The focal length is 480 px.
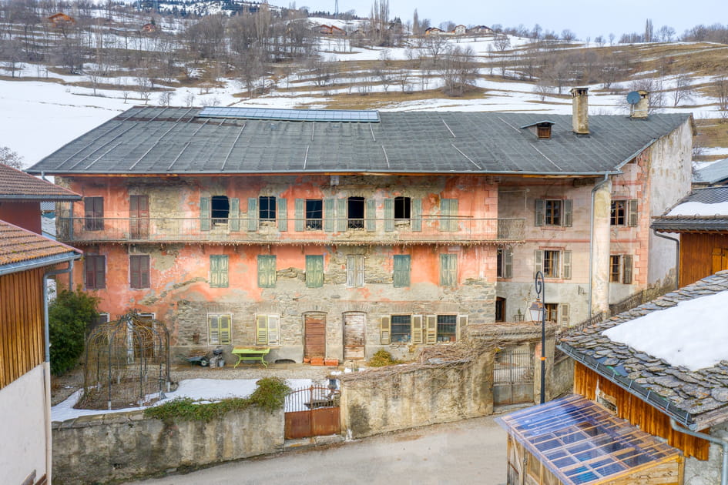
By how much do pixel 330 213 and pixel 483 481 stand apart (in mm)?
12006

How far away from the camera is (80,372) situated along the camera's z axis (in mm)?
18547

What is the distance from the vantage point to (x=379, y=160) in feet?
68.5

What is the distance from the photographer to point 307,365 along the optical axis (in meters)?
20.7

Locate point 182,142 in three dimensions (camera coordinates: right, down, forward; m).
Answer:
(-8.57, -4.72, 22.61)

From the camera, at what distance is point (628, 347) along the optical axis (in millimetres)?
7762

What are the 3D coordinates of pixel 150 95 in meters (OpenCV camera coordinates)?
(-32.97, -22.79, 73.81)

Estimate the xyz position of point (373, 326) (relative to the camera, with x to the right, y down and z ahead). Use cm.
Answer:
(41, 370, 2094)

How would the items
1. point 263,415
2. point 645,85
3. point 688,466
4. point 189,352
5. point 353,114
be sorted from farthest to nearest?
point 645,85 → point 353,114 → point 189,352 → point 263,415 → point 688,466

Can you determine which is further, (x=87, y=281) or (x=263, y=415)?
(x=87, y=281)

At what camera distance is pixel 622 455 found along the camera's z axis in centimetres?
747

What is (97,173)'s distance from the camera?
19531 millimetres

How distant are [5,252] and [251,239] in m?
12.3

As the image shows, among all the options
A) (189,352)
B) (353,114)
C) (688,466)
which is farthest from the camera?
(353,114)

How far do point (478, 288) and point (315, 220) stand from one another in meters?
7.73

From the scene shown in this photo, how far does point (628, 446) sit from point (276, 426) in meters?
9.85

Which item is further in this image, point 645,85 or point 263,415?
point 645,85

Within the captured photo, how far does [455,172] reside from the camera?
19922 millimetres

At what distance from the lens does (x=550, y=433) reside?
349 inches

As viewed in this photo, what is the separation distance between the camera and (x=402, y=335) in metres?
21.1

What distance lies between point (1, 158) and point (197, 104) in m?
34.5

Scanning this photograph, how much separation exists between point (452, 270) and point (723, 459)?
1511cm

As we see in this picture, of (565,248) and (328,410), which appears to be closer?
(328,410)
